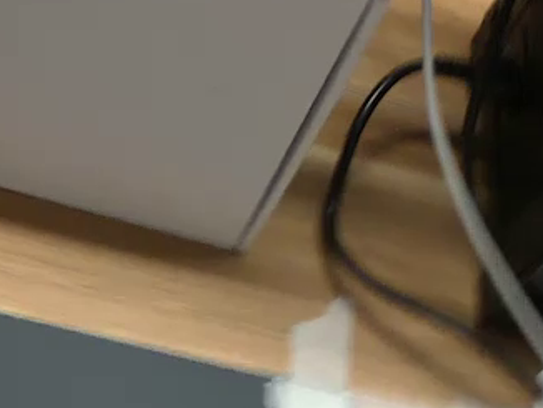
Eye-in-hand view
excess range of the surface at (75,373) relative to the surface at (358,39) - 0.093 meters
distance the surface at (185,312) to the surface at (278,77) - 0.149 meters
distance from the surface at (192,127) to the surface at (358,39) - 0.091 meters
